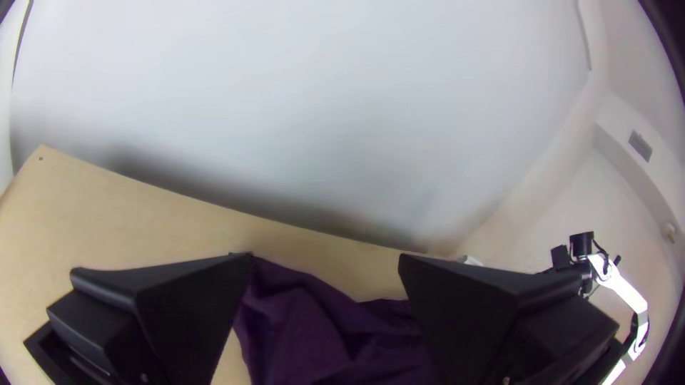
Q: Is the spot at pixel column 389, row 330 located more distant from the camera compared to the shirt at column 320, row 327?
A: yep
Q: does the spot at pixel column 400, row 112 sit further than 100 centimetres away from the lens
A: nope
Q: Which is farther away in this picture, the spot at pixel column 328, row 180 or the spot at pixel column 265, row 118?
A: The spot at pixel column 328, row 180 is more distant.
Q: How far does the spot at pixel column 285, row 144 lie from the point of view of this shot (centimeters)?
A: 51.8 centimetres, roughly.
